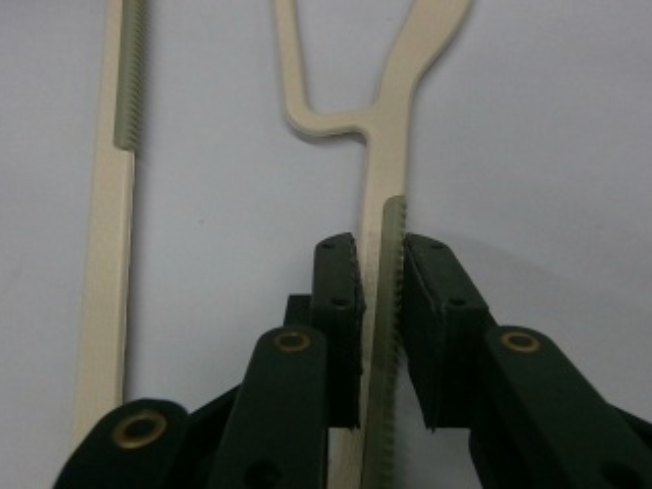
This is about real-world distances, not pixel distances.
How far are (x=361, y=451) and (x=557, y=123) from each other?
0.100m

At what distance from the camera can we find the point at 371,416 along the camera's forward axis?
0.086m

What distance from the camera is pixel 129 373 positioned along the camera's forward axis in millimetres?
95

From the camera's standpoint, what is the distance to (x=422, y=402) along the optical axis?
0.080m

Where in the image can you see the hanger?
(384,153)

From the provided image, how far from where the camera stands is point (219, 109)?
13.3 centimetres

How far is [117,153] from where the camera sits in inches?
4.51

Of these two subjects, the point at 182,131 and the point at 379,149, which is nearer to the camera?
the point at 379,149

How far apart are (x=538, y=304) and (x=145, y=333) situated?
0.092 m

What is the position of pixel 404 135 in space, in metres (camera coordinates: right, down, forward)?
(0.019, -0.027, 0.108)

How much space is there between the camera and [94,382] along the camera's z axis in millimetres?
94

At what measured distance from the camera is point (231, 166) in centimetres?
12.7

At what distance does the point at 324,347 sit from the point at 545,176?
0.083 m

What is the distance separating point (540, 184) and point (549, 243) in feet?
0.054

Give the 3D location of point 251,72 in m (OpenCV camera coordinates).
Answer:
(-0.023, -0.053, 0.137)

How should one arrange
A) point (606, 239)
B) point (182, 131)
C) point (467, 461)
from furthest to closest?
point (182, 131), point (606, 239), point (467, 461)

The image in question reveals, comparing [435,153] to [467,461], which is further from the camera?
[435,153]

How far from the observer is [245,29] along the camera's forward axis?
14.2 centimetres
